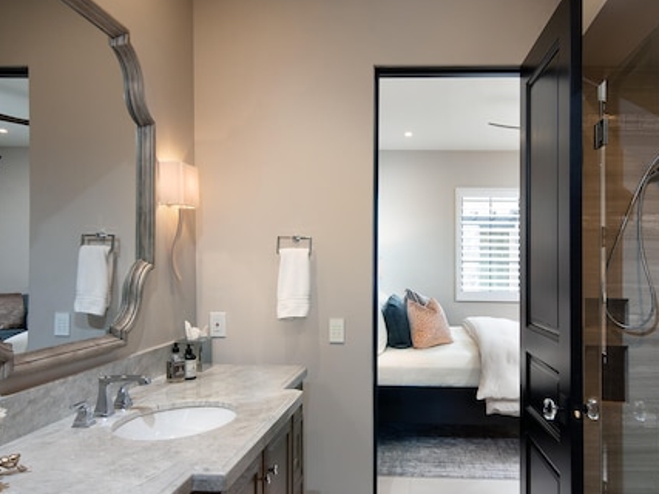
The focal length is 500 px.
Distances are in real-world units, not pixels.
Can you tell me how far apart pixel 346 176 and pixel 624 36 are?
132 centimetres

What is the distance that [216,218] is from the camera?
101 inches

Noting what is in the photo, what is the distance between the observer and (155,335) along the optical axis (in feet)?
7.15

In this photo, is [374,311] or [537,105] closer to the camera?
[537,105]

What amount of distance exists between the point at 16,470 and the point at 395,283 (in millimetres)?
5131

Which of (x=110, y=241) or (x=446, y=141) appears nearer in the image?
(x=110, y=241)

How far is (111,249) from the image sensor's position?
191 cm

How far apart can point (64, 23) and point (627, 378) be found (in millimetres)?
2477

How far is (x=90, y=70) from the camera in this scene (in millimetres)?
1821

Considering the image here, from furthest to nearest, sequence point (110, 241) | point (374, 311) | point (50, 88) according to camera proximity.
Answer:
point (374, 311) > point (110, 241) > point (50, 88)

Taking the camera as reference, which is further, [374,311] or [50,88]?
[374,311]

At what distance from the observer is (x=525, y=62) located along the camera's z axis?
2187mm

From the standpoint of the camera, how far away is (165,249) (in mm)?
2291

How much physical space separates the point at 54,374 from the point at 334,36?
1.90m

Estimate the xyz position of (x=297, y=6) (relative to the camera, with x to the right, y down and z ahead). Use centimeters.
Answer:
(-15, -119, 253)

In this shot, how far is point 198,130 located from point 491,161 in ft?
14.1

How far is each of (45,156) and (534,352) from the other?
190 centimetres

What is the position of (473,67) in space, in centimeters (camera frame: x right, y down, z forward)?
(71, -88, 244)

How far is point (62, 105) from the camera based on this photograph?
1675 mm

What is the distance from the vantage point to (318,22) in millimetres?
2517

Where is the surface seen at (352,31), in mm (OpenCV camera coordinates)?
(120, -1061, 2499)

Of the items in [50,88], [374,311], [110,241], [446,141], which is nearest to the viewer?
[50,88]

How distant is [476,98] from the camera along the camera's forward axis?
4.18m
